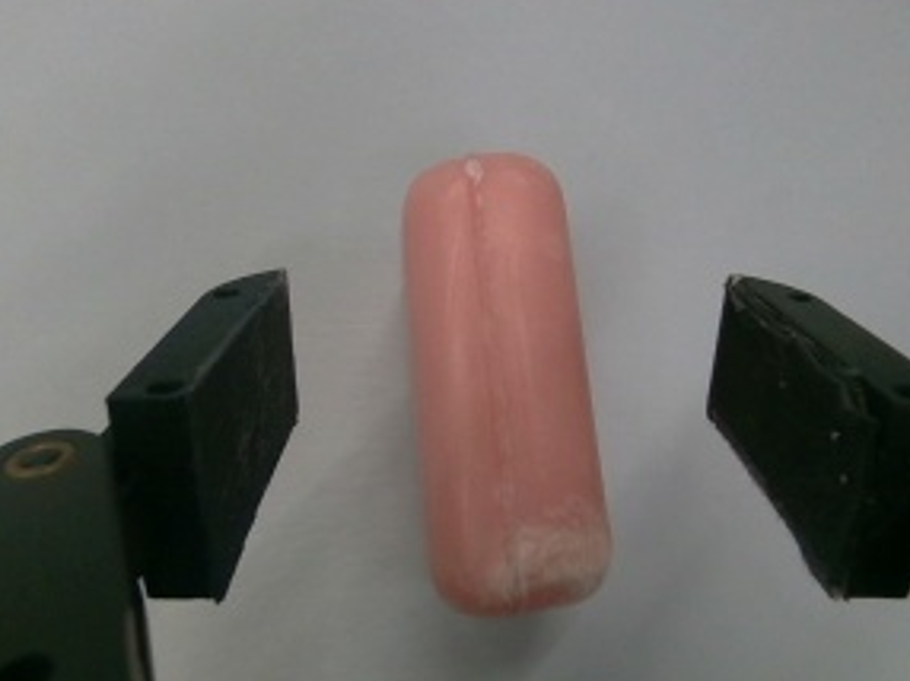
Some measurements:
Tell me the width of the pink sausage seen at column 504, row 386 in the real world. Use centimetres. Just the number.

2.8

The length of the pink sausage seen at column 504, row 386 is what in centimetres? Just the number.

7.6

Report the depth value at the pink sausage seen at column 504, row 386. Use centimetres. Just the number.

11.0

